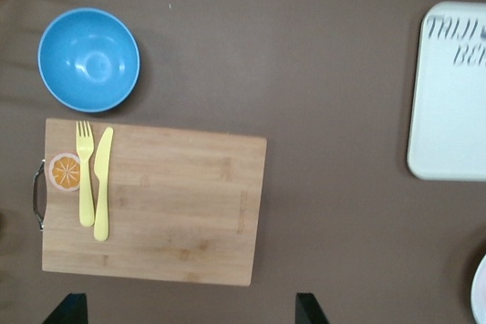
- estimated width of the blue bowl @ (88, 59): 132mm
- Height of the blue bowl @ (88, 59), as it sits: 48mm
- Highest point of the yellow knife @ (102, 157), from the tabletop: 17mm
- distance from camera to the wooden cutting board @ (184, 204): 542mm
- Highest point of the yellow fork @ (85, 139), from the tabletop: 19mm
